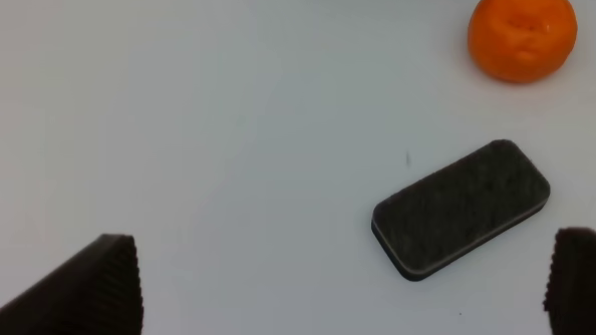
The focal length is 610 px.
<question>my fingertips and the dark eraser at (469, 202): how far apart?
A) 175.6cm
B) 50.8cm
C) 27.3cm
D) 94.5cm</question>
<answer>C</answer>
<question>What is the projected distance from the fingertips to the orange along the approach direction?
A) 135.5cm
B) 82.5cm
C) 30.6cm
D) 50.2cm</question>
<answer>C</answer>
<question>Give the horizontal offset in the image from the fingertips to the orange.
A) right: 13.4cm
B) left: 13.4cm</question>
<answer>A</answer>
